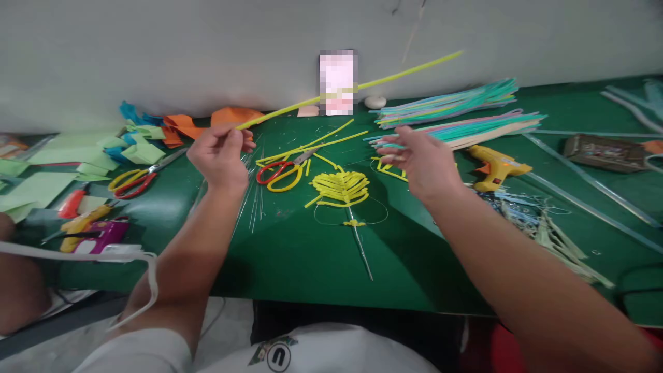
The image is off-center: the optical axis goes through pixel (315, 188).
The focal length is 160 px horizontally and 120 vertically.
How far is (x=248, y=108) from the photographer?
491 millimetres

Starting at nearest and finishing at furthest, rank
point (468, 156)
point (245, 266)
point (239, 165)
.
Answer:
point (239, 165) → point (245, 266) → point (468, 156)

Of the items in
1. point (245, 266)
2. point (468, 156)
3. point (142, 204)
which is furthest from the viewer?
point (142, 204)

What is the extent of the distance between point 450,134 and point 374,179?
19.5 cm

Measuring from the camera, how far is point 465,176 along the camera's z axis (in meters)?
0.326

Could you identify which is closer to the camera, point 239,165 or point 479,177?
point 239,165

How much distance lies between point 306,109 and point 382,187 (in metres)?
0.374

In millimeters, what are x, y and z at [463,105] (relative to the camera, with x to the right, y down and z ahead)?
(336, -252, 370)

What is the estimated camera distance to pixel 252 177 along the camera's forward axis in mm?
390

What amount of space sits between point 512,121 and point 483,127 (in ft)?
0.199

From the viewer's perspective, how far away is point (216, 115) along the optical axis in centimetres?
46.2

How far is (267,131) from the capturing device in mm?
462

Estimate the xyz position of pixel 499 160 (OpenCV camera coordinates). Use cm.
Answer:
(34.6, -7.0, 30.7)

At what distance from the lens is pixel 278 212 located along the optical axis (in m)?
0.334

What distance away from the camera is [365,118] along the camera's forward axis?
430mm

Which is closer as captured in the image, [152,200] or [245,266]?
[245,266]

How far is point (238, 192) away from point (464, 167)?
43.4 cm

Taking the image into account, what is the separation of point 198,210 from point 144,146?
407 mm

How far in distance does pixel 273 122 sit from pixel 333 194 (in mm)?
355

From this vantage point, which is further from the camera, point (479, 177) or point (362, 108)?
point (362, 108)

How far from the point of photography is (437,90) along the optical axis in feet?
1.399

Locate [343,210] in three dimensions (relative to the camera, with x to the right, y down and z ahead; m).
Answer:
(0.052, 0.056, 0.313)

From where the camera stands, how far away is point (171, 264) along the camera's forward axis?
0.216 meters
